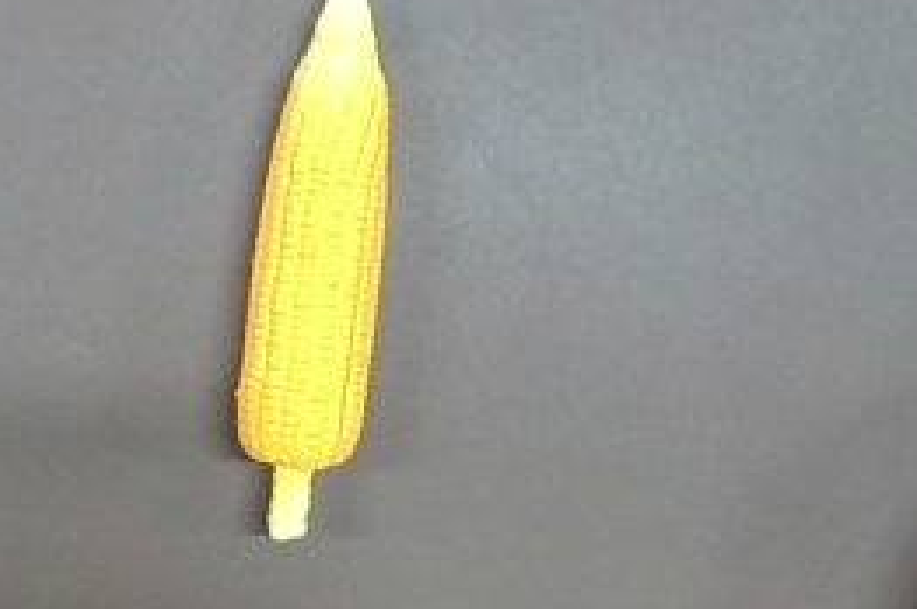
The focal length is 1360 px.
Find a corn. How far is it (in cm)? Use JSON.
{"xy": [323, 232], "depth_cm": 50.1}
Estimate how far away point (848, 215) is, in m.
0.556
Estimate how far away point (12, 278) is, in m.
0.535
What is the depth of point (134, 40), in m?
0.522
